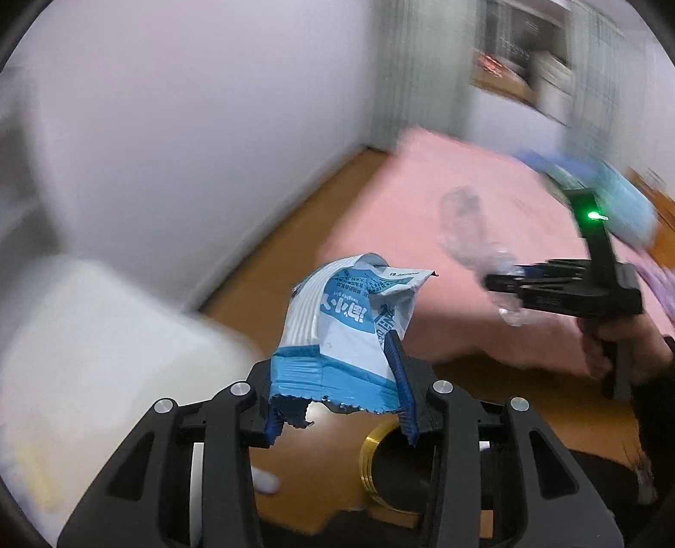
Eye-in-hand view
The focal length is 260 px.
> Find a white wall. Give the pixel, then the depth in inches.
(188, 124), 24 inches
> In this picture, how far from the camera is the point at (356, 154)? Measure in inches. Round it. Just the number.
94
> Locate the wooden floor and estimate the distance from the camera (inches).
(295, 235), 55 inches
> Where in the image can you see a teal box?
not in this picture
